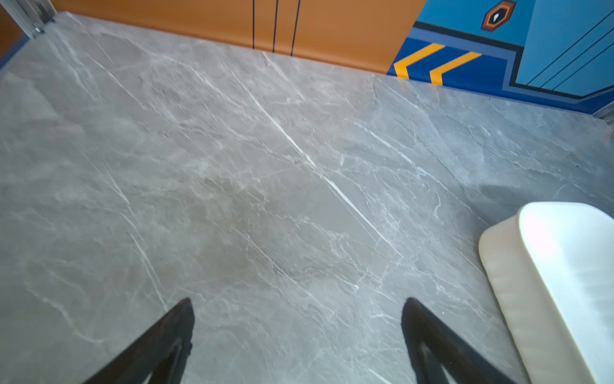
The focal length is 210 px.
1. Estimate how far from the lens the spot at pixel [180, 25] is. Roughly is fine.
355 millimetres
2. Estimate how far from the lens the spot at pixel [73, 308] is. Roughly is fine.
172 millimetres
3. Estimate how far from the lens the spot at pixel [440, 362] is. Roughly is fine.
73 millimetres
4. Estimate how far from the lens the spot at pixel [236, 350] is. Roughly is fine.
180 millimetres
5. Estimate how far from the lens the spot at pixel [156, 301] is. Roughly is fine.
184 millimetres
